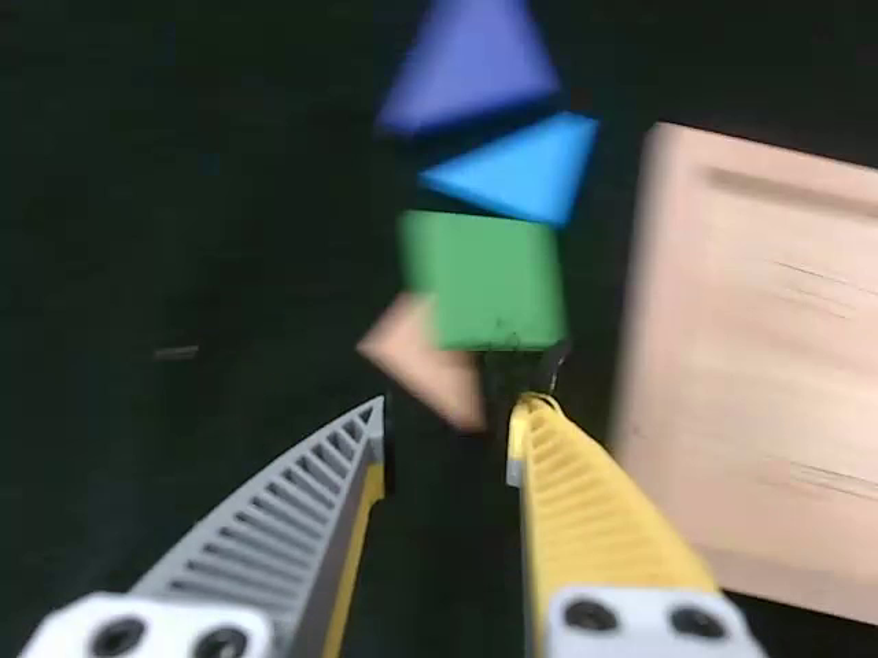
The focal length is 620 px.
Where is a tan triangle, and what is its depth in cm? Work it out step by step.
Position in the image: (441, 377)
Opposite edges: (381, 316), (481, 394)
Apparent size = sqrt((481 - 381)^2 + (394 - 316)^2) = 127 px
Physical size: about 3.6 cm
Distance = focal length * physical size / apparent size = 620 * 3.6 / 127 = 17.6 cm
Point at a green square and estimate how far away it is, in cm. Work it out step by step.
Position in the image: (489, 274)
Opposite edges: (409, 280), (559, 280)
Apparent size = 559 - 409 = 150 px
Physical size: about 4.3 cm
Distance = focal length * physical size / apparent size = 620 * 4.3 / 150 = 17.8 cm
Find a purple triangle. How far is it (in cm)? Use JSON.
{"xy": [476, 61], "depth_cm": 19.2}
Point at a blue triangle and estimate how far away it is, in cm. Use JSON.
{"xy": [523, 177], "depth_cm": 18.5}
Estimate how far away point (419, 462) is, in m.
0.171
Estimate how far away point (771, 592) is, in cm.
16.5
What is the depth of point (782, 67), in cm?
19.2
